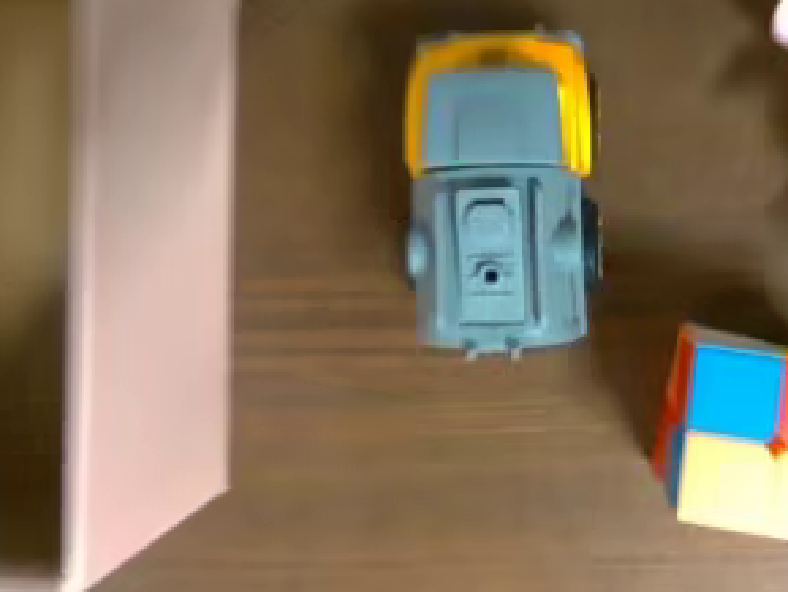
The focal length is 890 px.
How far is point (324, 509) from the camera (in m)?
0.317
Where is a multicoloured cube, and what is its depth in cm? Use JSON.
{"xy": [762, 454], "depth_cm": 24.7}
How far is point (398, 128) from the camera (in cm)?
32.6
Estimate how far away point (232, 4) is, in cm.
33.7
